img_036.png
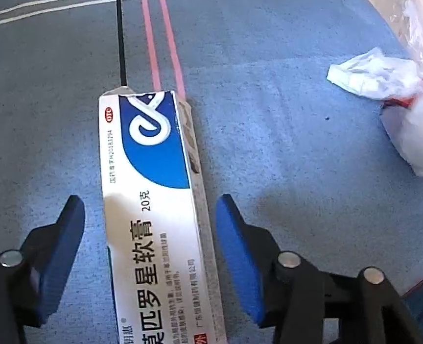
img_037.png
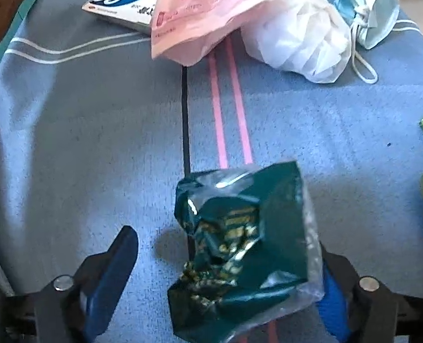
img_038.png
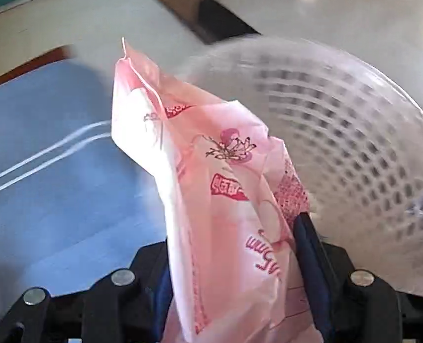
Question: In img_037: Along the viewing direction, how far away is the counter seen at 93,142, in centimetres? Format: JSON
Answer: {"result_cm": 16}

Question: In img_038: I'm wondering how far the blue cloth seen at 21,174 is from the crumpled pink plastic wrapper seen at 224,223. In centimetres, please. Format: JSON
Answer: {"result_cm": 23}

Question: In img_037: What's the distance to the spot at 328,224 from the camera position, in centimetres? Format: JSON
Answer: {"result_cm": 13}

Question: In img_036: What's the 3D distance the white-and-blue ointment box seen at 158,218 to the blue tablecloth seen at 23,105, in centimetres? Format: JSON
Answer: {"result_cm": 11}

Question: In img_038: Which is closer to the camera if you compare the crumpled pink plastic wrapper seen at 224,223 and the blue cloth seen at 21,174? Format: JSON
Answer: {"result": "crumpled pink plastic wrapper"}

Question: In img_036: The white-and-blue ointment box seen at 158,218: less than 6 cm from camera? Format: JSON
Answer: {"result": false}

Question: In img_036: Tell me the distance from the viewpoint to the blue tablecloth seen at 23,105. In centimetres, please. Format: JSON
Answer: {"result_cm": 16}

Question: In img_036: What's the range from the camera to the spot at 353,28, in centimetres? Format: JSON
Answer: {"result_cm": 23}

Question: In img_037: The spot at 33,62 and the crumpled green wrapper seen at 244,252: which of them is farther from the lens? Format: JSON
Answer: {"result": "spot at 33,62"}

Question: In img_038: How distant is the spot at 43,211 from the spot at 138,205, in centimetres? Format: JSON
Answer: {"result_cm": 8}

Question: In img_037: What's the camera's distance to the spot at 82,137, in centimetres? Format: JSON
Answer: {"result_cm": 16}

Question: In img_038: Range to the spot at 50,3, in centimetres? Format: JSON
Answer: {"result_cm": 112}

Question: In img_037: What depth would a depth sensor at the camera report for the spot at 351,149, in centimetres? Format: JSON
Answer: {"result_cm": 15}

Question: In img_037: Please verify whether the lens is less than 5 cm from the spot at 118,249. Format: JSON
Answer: {"result": false}

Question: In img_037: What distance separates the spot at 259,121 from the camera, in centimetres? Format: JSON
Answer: {"result_cm": 16}

